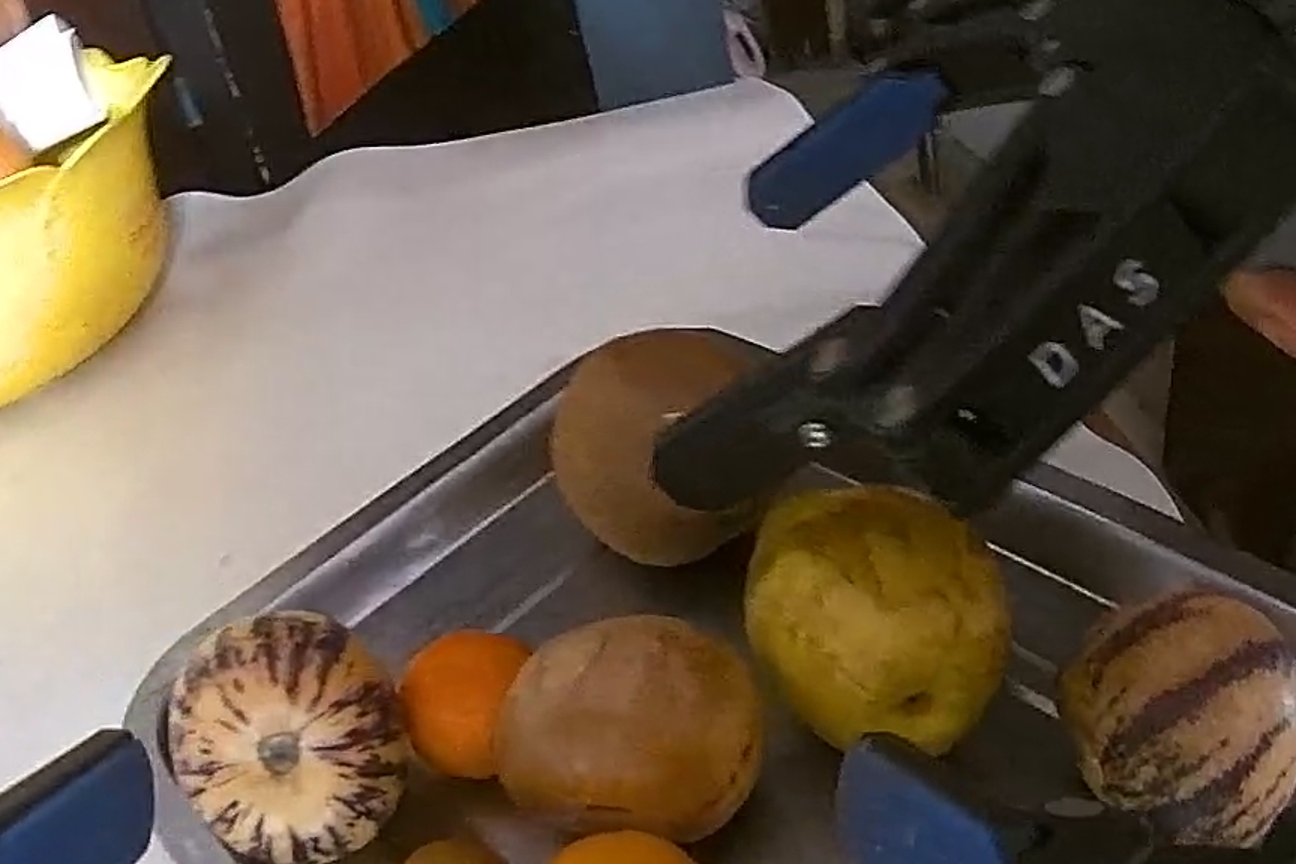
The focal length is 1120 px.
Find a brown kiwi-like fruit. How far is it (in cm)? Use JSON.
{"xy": [621, 398], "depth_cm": 25.8}
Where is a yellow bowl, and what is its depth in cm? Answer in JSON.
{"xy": [30, 275], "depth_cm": 38.0}
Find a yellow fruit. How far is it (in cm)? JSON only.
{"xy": [872, 600], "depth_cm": 18.5}
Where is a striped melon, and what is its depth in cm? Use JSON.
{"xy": [1179, 702], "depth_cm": 15.3}
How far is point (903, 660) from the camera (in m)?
0.182
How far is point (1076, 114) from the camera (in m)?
0.147
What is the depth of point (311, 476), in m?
0.345
